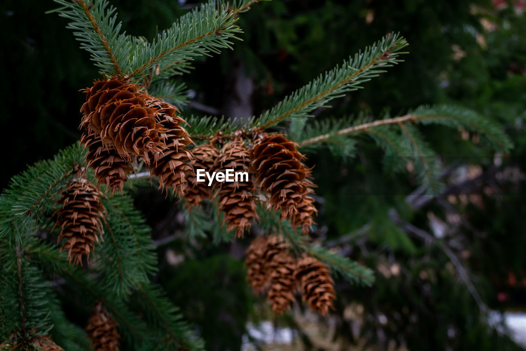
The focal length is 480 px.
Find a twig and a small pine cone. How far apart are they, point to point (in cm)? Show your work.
Twig: at (358, 129), depth ≈ 43.7 cm
Small pine cone: at (237, 190), depth ≈ 31.5 cm
Gap in the image plane ≈ 11.6 cm
Depth gap = 43.7 − 31.5 = 12.2 cm
Straight-line distance = √(gap in the image plane² + depth gap²) = √(11.6² + 12.2²) = 16.8 cm
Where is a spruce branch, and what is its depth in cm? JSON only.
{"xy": [336, 81], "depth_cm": 34.7}
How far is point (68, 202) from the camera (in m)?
0.320
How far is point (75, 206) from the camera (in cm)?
31.8
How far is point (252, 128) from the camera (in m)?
0.352
